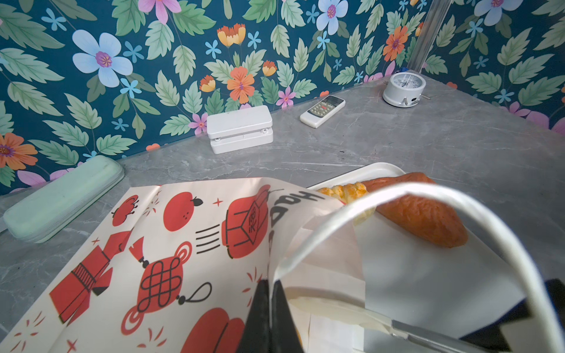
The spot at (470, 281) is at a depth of 25.0 centimetres.
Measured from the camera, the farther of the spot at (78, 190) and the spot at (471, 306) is the spot at (78, 190).
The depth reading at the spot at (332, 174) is 38.3 centimetres.
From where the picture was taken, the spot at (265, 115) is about 43.4 centimetres away.
